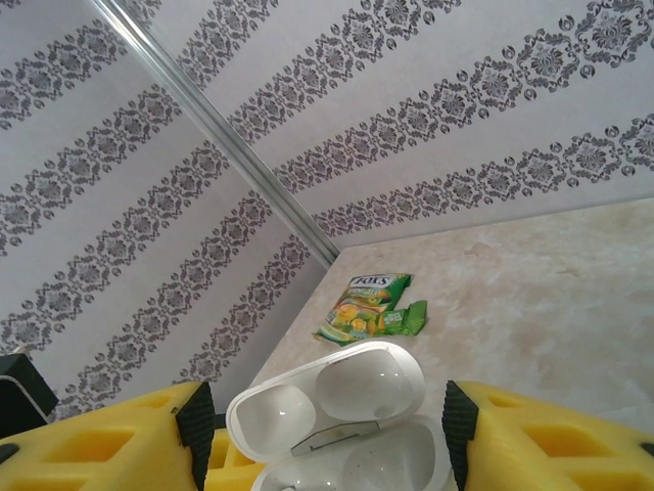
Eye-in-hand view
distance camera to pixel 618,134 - 44cm
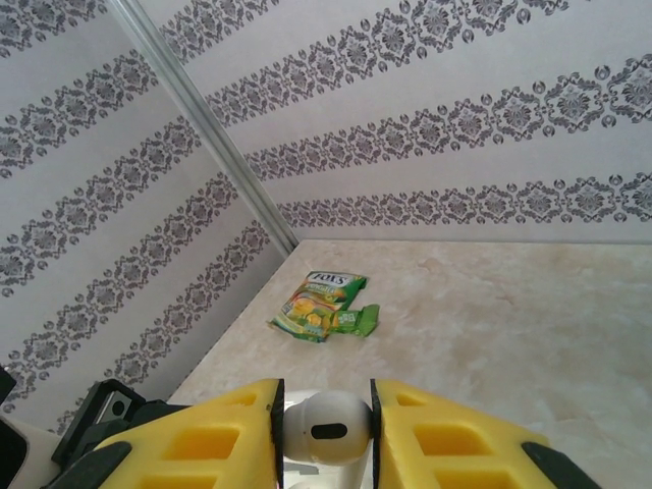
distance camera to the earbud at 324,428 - 9cm
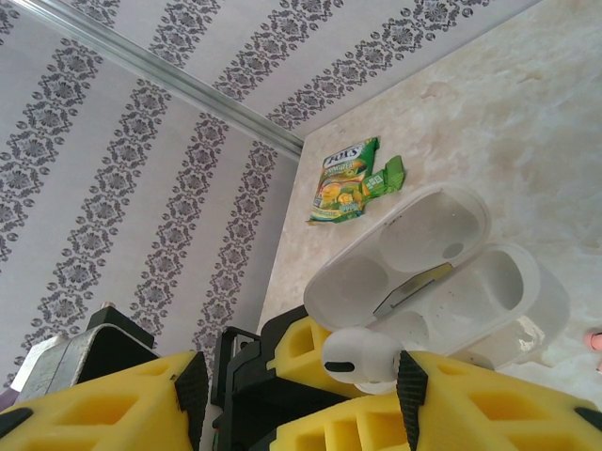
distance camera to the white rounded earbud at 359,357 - 10cm
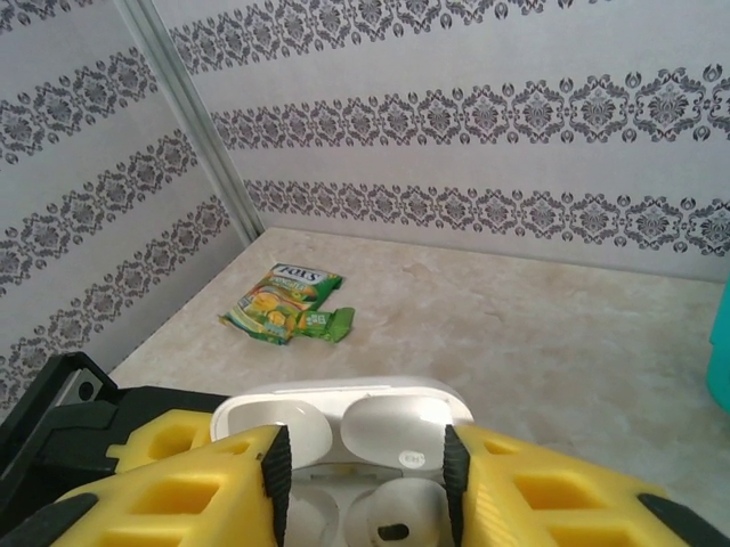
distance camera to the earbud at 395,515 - 9cm
